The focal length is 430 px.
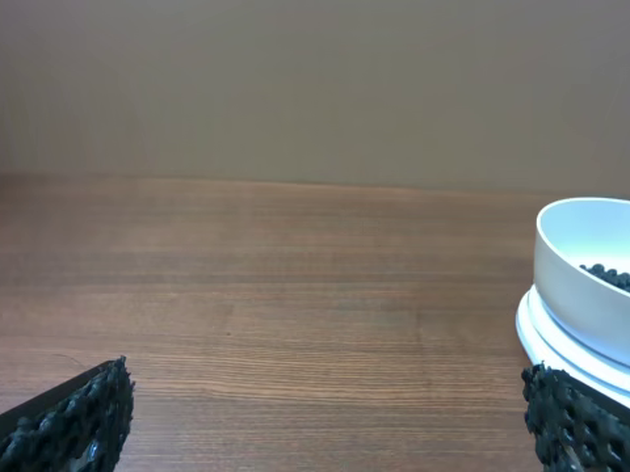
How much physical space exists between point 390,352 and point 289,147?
35.9cm

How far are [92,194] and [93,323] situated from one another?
0.275 m

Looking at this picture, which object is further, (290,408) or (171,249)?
(171,249)

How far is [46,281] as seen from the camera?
40.7 cm

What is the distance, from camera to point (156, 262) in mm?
439

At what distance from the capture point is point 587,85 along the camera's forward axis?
1.777 feet

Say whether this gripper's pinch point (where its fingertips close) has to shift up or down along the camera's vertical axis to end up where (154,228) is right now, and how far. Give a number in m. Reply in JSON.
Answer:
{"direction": "up", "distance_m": 0.042}

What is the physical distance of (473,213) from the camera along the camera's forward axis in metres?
0.551

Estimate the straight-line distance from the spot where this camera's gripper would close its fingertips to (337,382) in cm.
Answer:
22.4

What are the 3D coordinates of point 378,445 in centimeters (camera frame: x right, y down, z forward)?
(4.0, 13.1, 26.4)

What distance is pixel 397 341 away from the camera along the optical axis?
0.344 metres

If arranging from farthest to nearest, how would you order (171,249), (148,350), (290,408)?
(171,249) > (148,350) > (290,408)

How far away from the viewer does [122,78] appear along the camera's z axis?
0.568 m

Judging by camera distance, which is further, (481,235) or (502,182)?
(502,182)

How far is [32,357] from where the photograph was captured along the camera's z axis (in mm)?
326

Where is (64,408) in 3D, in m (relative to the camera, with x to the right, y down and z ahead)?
(-0.043, 0.030, 0.075)

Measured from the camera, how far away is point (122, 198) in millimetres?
566

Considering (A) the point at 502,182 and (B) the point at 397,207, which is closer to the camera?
(B) the point at 397,207

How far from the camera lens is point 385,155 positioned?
602 mm

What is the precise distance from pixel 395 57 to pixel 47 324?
476 mm

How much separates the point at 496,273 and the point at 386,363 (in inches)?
7.20

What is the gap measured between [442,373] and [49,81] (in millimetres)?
598

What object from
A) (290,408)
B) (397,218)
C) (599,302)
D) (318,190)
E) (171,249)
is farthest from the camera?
(318,190)

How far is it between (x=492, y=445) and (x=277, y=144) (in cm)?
45.9

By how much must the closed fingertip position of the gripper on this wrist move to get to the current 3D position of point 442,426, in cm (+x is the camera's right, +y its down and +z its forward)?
(8.0, 9.2, 18.0)

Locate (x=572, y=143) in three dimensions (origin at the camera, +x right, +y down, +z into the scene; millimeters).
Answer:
(365, -131, 579)

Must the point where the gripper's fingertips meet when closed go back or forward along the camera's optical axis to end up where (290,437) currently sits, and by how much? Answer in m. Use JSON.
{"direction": "forward", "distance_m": 0.174}
